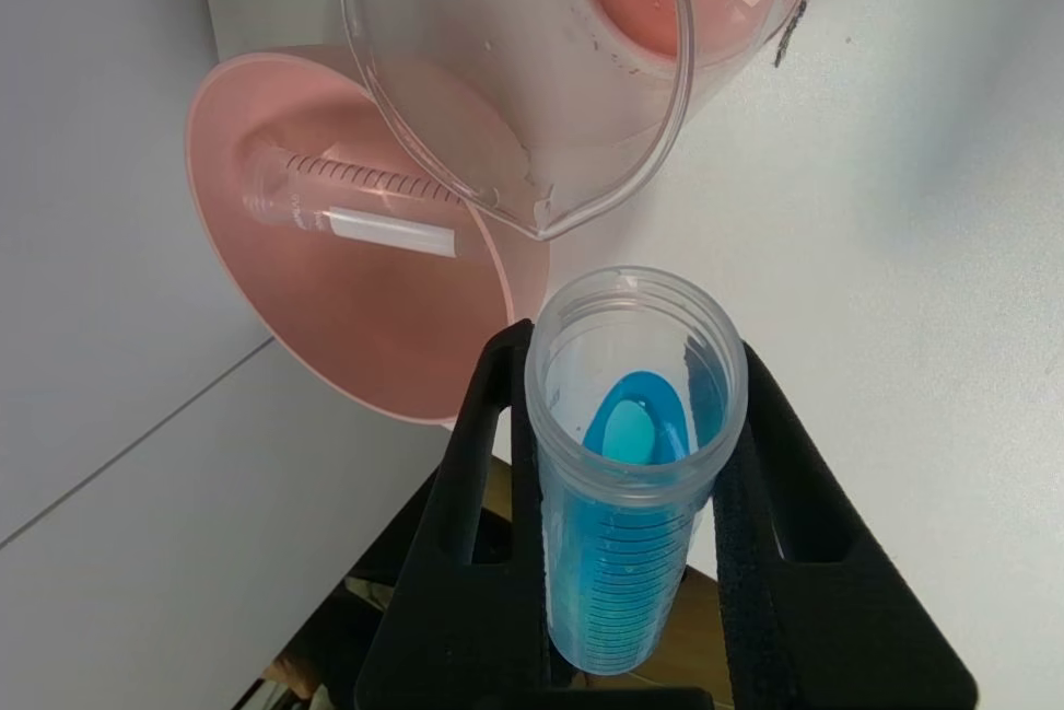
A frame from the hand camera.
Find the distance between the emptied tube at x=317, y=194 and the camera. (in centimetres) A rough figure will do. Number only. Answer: 27
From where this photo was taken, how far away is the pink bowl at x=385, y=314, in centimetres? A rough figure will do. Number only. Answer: 33
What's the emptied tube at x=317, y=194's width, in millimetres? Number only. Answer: 28
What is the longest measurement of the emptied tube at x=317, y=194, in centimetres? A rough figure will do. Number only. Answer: 9
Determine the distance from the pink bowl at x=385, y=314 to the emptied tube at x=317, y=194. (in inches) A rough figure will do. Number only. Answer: 3
